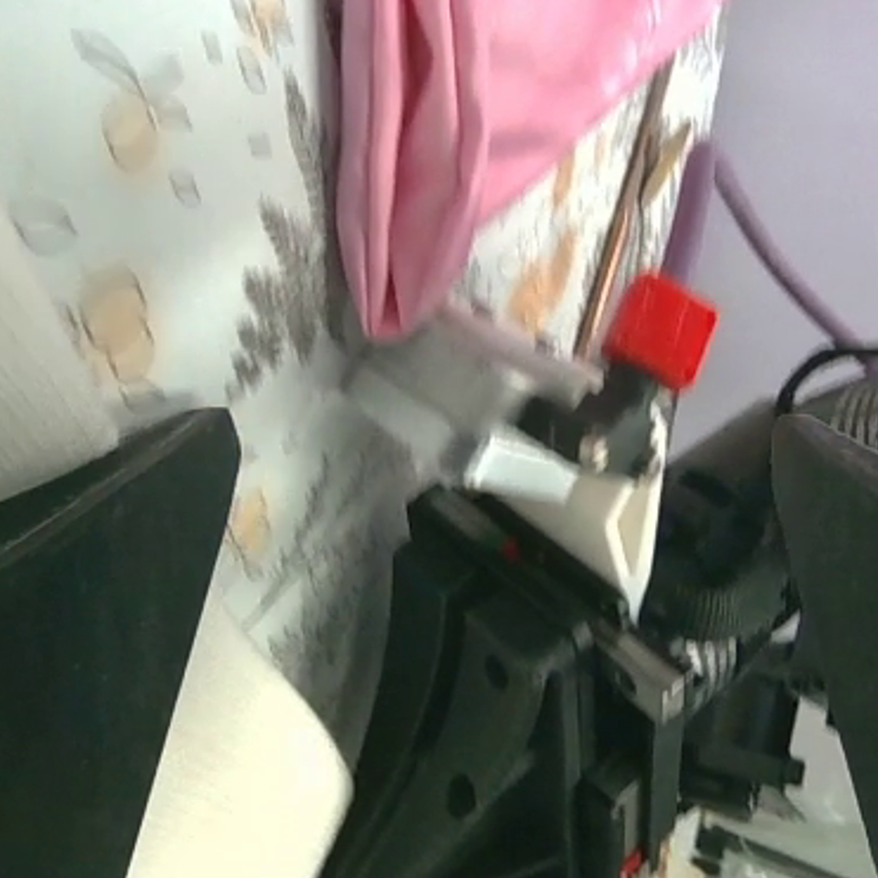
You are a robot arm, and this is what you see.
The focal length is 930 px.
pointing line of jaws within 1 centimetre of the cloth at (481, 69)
No
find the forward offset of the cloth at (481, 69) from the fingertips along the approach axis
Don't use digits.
Six centimetres
